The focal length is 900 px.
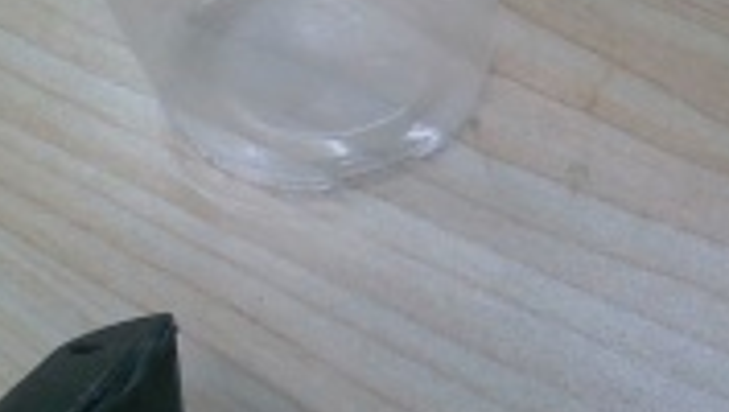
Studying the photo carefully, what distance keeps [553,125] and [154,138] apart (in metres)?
0.057

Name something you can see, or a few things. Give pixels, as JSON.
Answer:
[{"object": "clear plastic cup", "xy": [298, 14]}]

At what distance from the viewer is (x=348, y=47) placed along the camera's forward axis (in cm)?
12.4

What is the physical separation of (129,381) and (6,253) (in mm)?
55

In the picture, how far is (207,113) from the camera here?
0.126 metres

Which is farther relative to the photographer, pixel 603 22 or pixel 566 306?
pixel 603 22

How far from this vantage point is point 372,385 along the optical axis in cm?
10.8

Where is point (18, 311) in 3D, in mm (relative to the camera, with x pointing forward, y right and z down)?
(118, -44, 14)

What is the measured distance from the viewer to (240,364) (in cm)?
11.1

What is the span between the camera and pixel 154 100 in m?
0.137

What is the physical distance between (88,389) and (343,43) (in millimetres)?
66

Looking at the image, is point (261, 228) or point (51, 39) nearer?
point (261, 228)

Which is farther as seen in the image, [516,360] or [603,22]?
[603,22]

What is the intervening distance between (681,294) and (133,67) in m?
0.087

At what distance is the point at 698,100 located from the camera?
129 mm

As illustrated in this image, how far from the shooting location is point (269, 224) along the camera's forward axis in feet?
0.402

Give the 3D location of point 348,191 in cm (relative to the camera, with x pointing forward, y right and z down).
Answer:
(12.5, -0.2, -0.2)

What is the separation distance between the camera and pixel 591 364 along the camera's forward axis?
0.107 meters
